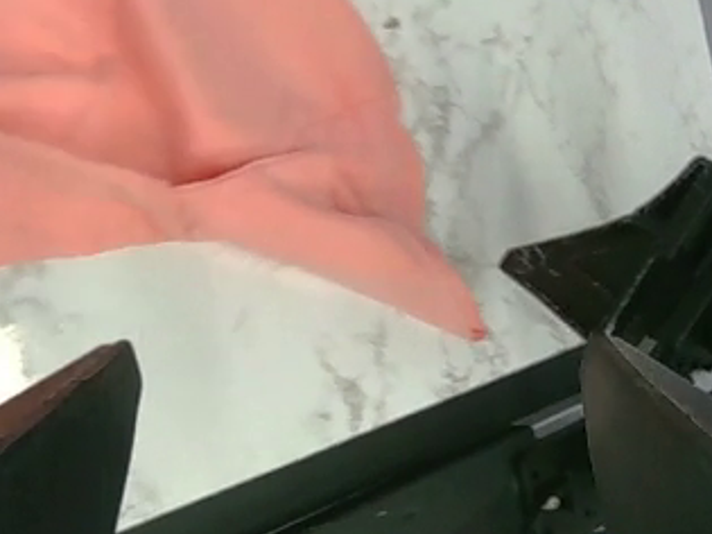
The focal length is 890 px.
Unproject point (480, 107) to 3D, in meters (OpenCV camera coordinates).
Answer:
(0.081, -0.104, 0.573)

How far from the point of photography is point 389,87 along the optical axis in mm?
520

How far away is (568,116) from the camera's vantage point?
0.63 metres

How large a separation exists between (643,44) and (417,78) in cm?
24.9

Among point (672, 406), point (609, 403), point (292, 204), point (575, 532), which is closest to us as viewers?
point (672, 406)

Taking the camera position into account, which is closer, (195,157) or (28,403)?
(28,403)

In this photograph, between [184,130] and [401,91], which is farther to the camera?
[401,91]

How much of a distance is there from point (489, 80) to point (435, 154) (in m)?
0.07

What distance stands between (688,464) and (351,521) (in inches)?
15.65

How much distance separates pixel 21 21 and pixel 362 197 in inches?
7.91

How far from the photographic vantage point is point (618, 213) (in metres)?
0.65

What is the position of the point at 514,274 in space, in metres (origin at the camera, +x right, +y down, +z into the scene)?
(0.083, 0.004, 0.462)

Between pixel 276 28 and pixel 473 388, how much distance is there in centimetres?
24.5

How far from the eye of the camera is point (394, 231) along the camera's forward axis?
477 millimetres

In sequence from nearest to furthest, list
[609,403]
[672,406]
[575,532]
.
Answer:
[672,406] < [609,403] < [575,532]

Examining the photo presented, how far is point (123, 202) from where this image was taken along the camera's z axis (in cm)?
41.8

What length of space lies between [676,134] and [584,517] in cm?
32.0

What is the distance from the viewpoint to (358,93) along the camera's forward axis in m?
0.51

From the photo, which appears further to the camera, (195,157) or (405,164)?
(405,164)

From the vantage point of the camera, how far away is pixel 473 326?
21.07 inches

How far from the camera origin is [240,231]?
0.43 meters

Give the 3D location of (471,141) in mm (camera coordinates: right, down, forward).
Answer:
(74, -80, 564)

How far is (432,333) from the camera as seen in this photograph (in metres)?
0.53
